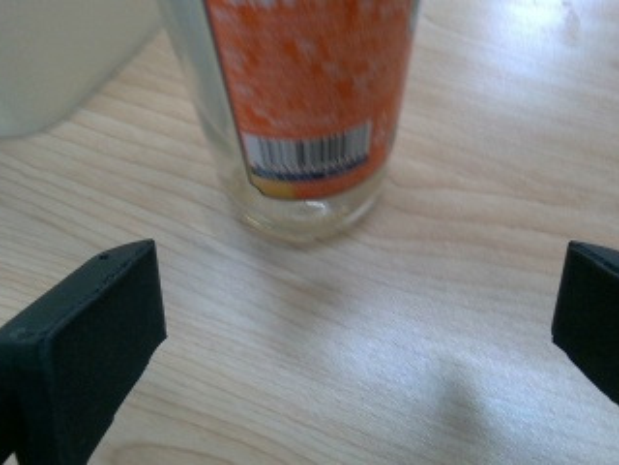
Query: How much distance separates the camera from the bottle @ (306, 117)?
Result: Roughly 0.095 m
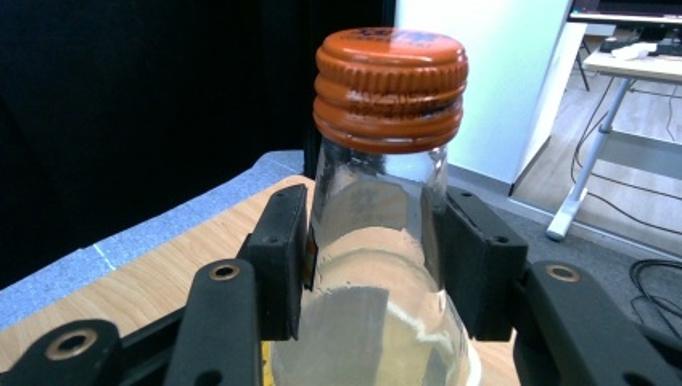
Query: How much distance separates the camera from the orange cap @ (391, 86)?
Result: Roughly 0.065 m
